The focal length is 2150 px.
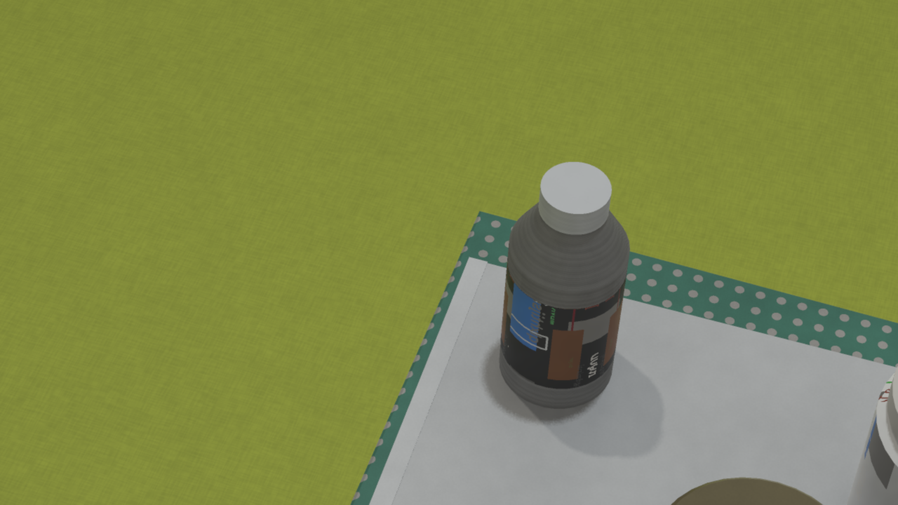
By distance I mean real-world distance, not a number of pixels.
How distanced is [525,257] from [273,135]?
4.942ft

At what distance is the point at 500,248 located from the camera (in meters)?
1.403

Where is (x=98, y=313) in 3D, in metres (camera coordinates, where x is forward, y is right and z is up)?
(2.225, -0.363, -0.063)

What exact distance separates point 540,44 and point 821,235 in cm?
41.4

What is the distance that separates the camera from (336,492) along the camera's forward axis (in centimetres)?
208.8

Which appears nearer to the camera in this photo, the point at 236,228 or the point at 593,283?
the point at 593,283

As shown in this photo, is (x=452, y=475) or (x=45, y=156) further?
(x=45, y=156)

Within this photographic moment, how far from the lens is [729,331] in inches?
39.78

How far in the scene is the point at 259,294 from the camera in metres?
2.249

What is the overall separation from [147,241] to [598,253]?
4.701 feet

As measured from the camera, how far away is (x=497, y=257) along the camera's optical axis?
4.587 feet

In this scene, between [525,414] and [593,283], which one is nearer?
[593,283]

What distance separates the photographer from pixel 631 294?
1.381m

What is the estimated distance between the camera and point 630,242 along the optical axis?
7.595 ft

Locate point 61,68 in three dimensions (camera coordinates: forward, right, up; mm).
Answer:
(2460, -444, 211)

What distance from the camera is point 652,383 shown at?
988 mm

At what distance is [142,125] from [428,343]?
1124 mm

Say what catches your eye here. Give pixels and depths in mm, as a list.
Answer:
- bottle (564, 291): 915 mm
